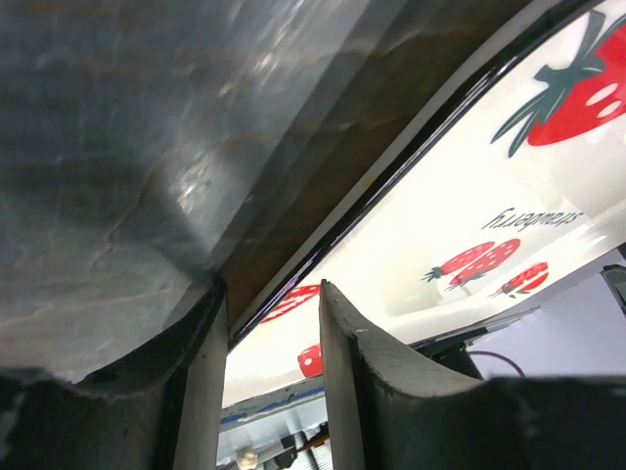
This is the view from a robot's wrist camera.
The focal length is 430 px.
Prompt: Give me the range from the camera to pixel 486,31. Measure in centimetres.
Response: I'd say 9.4 cm.

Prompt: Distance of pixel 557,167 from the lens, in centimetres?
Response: It's 18.1 cm away.

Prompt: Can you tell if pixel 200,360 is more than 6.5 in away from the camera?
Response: no

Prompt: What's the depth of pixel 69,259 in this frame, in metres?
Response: Looks like 0.097 m.

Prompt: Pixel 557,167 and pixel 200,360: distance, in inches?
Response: approx 6.5 in

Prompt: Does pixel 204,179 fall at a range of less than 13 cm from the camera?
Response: yes

